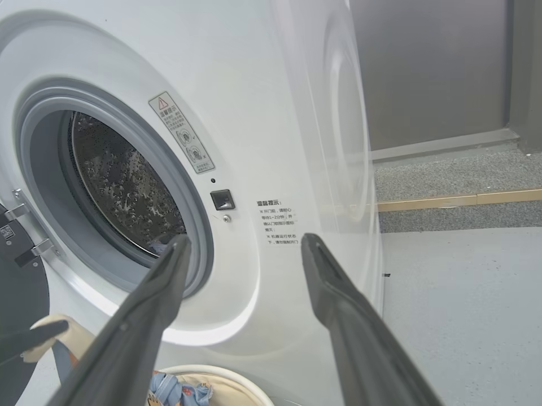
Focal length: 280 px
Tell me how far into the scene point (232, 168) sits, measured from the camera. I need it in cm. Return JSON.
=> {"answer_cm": 24.2}
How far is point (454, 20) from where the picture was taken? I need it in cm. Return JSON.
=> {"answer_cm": 87.4}
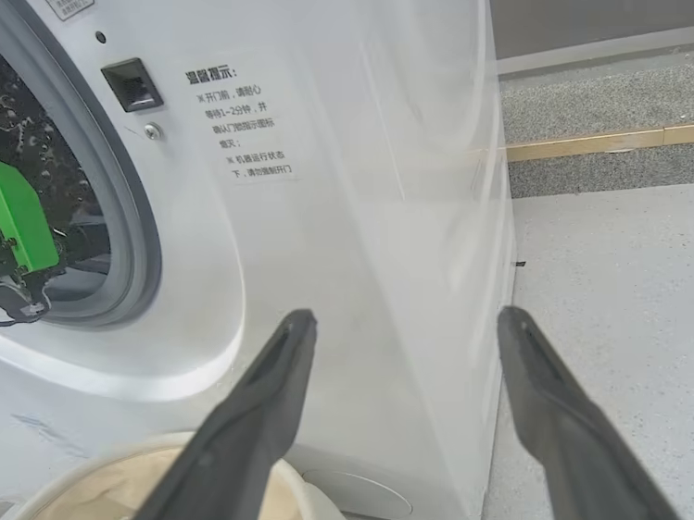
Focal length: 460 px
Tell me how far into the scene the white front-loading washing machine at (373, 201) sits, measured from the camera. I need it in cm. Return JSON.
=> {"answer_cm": 21.5}
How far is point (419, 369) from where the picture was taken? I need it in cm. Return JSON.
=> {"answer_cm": 27.1}
